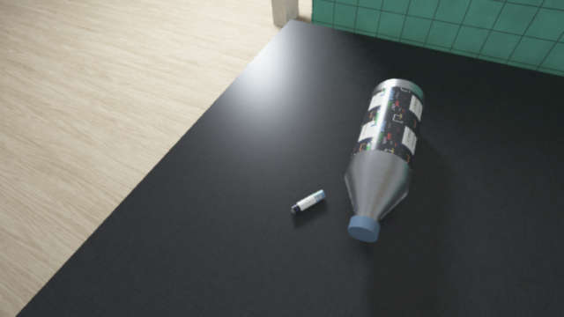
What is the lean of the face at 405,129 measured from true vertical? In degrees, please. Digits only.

62

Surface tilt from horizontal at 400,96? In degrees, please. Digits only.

2

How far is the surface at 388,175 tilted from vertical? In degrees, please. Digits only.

58

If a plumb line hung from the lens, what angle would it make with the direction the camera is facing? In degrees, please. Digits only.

37

